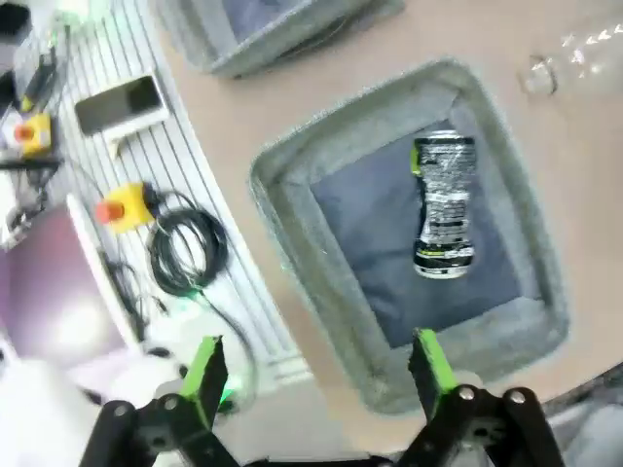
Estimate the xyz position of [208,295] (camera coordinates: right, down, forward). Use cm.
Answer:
(-17.8, 9.6, 58.5)

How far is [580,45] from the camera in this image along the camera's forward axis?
0.26 m

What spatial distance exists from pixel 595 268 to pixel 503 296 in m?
0.12

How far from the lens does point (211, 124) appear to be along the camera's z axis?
390 mm

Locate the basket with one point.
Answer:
[291, 219]

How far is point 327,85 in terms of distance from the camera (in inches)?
13.68

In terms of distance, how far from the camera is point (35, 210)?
2.075 feet

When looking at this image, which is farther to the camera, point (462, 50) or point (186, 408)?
point (462, 50)

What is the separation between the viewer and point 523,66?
29.0 centimetres

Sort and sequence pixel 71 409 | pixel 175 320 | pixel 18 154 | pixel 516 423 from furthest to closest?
pixel 18 154
pixel 175 320
pixel 71 409
pixel 516 423

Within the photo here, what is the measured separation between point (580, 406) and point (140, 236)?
175.7 cm

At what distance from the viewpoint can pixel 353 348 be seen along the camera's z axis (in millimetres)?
361

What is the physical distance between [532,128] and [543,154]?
2.9 centimetres

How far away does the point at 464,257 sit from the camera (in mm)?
297

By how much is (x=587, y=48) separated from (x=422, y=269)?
0.32 m

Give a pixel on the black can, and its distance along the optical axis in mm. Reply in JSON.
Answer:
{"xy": [443, 206], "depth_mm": 298}

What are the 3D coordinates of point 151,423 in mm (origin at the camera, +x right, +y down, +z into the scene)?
(-48, 54, 87)

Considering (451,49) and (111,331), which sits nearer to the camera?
(451,49)

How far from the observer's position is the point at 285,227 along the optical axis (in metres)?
0.34
